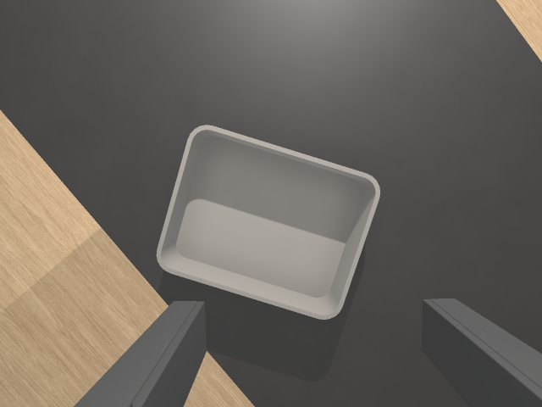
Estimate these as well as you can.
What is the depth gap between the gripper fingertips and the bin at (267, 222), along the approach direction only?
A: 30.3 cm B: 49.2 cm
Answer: A
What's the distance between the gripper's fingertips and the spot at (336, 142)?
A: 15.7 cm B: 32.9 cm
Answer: B
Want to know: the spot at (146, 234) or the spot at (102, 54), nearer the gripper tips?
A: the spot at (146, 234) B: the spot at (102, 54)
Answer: A
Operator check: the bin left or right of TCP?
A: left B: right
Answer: A
